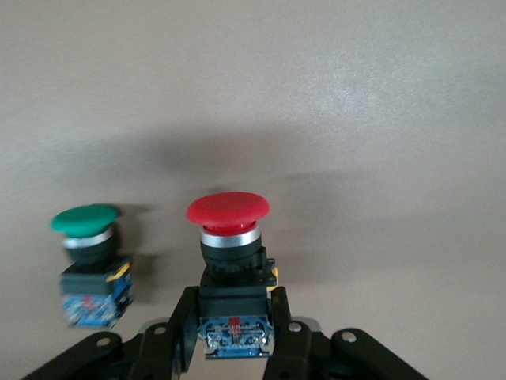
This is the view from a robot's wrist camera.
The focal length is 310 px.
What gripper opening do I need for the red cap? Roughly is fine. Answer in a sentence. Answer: The physical width of the red cap comes out to 4 cm.
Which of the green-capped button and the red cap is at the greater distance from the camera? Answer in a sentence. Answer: Between the green-capped button and the red cap, the more distant from the lens is the green-capped button.
